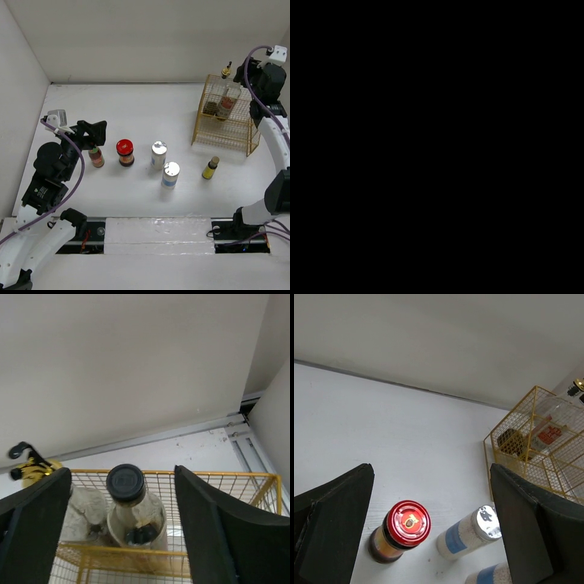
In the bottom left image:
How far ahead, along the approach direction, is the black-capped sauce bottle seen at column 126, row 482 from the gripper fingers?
0.6 in.
